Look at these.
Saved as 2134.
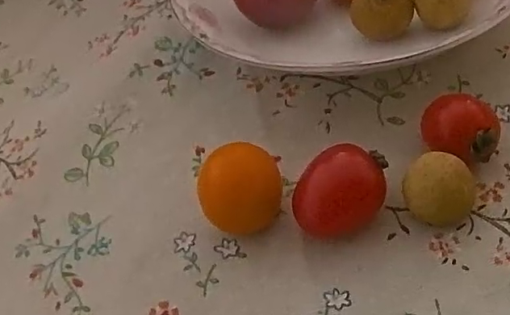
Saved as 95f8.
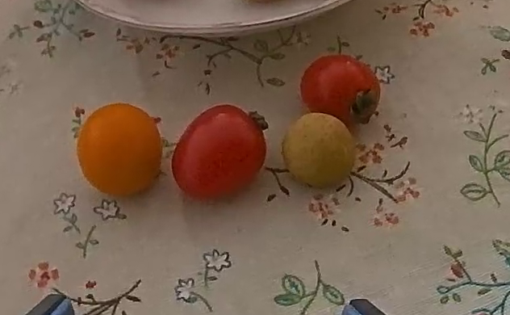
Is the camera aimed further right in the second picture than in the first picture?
yes

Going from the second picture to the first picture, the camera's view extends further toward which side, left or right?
left

